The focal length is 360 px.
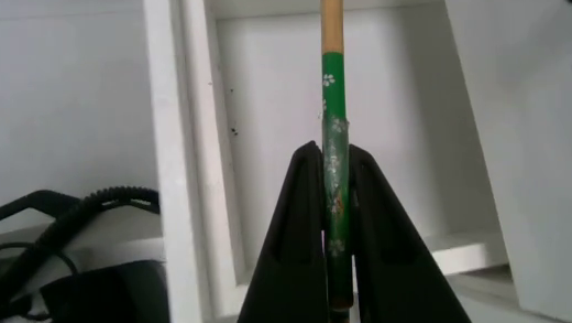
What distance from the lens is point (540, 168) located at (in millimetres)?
184

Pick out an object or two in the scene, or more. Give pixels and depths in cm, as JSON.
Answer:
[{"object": "chopstick", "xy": [333, 131], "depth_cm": 10.9}]

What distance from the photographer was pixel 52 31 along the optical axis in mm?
795

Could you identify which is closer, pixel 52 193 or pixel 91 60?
pixel 52 193

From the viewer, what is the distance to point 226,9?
399 millimetres

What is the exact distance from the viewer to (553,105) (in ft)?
0.560

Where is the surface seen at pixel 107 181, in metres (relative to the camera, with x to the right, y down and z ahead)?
(-0.361, 0.041, 0.746)

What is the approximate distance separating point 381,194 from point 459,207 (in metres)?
0.317

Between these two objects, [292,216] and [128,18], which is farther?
[128,18]

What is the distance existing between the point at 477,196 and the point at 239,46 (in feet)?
1.030

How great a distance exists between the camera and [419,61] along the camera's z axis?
15.62 inches

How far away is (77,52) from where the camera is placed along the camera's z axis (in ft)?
2.581

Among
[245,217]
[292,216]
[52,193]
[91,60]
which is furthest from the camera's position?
[91,60]

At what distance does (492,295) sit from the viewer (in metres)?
0.247

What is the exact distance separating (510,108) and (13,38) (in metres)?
0.952

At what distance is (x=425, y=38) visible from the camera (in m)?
0.400

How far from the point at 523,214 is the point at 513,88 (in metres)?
0.073

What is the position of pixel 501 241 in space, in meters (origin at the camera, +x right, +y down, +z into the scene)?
(0.150, 0.056, 0.240)
